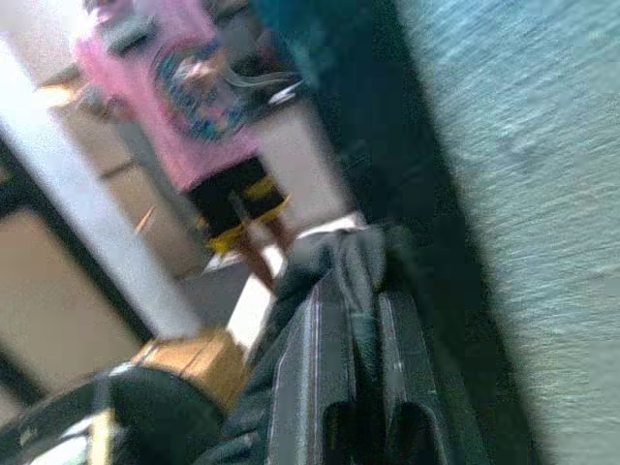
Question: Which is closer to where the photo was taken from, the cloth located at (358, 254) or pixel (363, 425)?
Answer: pixel (363, 425)

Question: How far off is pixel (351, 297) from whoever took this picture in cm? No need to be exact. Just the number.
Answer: 8

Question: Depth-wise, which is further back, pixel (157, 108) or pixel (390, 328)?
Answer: pixel (157, 108)

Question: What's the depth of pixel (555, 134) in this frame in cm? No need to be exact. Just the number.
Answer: 10

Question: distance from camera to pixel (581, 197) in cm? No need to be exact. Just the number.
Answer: 11

